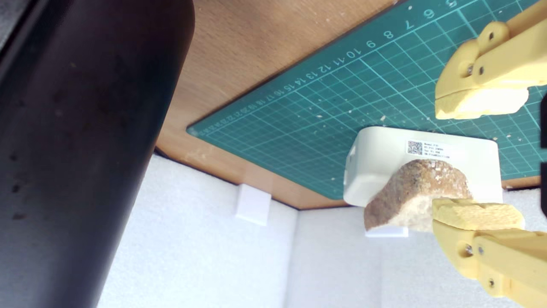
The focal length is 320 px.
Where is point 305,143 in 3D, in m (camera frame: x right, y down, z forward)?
(0.053, -0.024, 0.411)

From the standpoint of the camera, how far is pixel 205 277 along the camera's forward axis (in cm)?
56.0

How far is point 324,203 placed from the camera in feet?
2.116

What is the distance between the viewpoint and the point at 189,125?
17.00 inches

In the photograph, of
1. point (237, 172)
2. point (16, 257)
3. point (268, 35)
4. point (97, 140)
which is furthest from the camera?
point (237, 172)

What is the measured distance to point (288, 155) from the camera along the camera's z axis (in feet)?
1.489

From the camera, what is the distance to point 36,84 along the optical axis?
11.1 cm

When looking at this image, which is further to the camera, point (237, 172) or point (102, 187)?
point (237, 172)

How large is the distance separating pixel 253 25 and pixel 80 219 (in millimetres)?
188

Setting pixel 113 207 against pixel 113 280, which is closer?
pixel 113 207

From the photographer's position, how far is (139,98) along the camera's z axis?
152 millimetres

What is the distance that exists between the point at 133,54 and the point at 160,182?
41.2 centimetres

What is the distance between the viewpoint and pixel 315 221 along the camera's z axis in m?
0.673

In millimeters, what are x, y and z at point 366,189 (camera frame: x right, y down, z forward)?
(111, 30, 348)

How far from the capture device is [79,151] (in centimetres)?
12.5

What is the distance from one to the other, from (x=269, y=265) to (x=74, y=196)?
0.567 metres

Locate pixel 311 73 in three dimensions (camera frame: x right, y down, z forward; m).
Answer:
(0.041, -0.079, 0.284)

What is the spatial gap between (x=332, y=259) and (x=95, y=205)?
54.3 cm

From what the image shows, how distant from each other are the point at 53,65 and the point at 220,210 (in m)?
0.497

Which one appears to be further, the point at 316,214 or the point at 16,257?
the point at 316,214

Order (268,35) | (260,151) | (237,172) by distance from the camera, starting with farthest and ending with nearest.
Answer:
(237,172) > (260,151) > (268,35)

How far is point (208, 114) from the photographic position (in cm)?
39.5

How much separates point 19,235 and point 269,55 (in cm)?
22.3
